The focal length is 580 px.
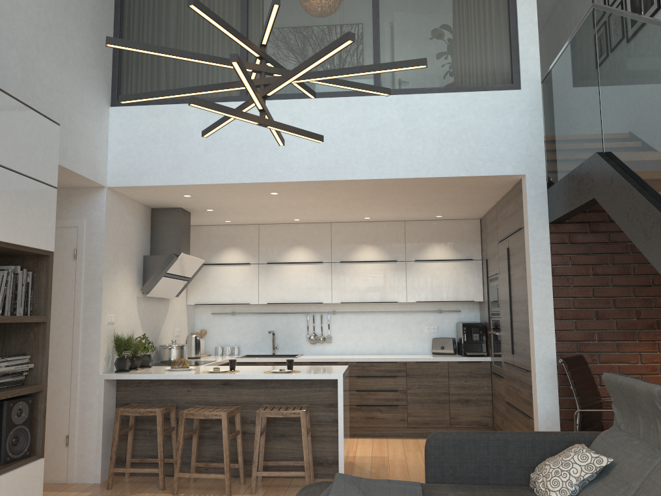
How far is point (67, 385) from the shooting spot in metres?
4.69

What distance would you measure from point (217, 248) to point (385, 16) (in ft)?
10.9

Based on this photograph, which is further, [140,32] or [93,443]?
[140,32]

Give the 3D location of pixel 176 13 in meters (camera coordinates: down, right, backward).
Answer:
(-2.05, -1.35, -5.05)

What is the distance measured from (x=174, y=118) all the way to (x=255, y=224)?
2176 mm

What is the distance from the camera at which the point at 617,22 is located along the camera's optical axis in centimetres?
327

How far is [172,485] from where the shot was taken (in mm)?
4507

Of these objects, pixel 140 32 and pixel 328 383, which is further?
pixel 140 32

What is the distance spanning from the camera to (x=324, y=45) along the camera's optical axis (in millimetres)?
4898

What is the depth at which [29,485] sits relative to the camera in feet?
10.4

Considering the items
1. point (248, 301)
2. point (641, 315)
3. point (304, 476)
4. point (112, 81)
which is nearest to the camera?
point (641, 315)

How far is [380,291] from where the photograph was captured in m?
6.63

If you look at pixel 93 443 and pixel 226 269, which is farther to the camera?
pixel 226 269

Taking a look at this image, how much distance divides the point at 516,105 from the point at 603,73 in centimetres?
118

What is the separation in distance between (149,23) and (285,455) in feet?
12.7

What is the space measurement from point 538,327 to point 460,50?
7.65ft

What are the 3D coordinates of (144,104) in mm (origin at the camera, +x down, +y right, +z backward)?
(-1230, -1592, -4947)

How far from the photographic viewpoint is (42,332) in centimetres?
339

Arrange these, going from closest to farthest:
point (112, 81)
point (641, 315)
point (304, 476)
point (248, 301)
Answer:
point (641, 315) → point (304, 476) → point (112, 81) → point (248, 301)

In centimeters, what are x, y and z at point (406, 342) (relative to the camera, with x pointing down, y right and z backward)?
(112, 90, -685)

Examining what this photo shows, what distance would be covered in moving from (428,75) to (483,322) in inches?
114

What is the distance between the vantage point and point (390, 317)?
22.7 ft

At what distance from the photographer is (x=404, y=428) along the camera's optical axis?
20.4 feet
